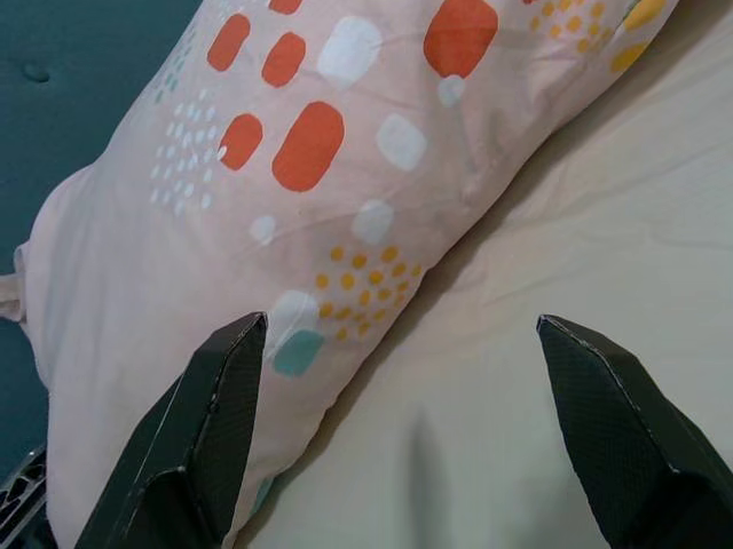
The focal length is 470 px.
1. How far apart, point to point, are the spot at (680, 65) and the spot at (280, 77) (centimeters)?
18.0cm.
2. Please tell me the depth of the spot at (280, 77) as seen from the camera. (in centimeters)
20.5cm.
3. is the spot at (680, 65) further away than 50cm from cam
No.
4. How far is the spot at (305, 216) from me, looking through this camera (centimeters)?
20.3cm.
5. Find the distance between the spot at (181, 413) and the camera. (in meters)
0.073m.
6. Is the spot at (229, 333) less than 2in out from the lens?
No.
